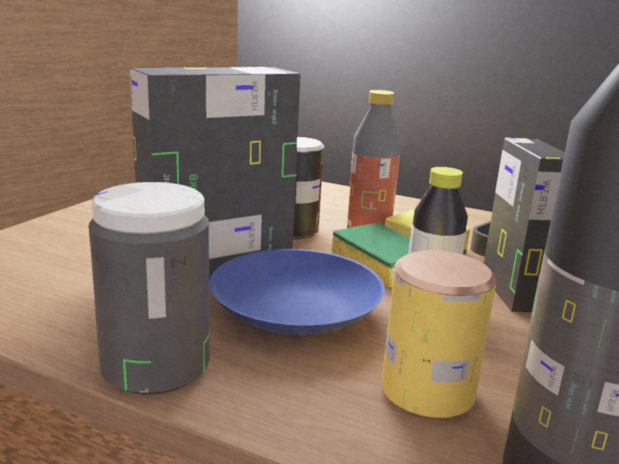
- How much further away from here is the can at (x=436, y=332) than the point at (x=559, y=326)?
- 8.2 cm
- Need to know how much deeper the point at (x=299, y=165) is than the point at (x=247, y=93).
- 14.0 cm
- Which is the closer of the two, the box at (x=522, y=219) or the bottle at (x=374, y=164)?
- The box
- Say the depth of the point at (x=603, y=354).
- 32.7 cm
- What's the distance from my viewpoint to the point at (x=83, y=212)?
- 84.3 cm
- Which object has the greater depth, the point at (x=48, y=450) or the point at (x=355, y=356)?
- The point at (x=48, y=450)
